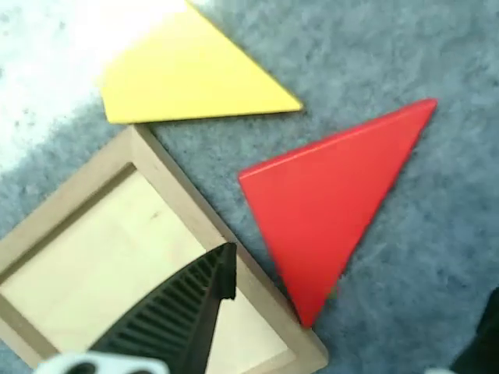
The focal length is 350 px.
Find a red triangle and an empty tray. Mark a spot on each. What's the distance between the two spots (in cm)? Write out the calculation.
Red triangle: at (334, 202), depth ~ 12.2 cm
Empty tray: at (179, 187), depth ~ 12.9 cm
Offset in the image plane ~ 5.6 cm
Depth offset = 12.9 - 12.2 = 0.7 cm
Total distance = sqrt(offset in the image plane**2 + depth offset**2) = sqrt(5.6**2 + 0.7**2) = 5.6 cm
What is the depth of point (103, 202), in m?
0.143
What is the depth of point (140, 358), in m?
0.077
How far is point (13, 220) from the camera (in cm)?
15.5
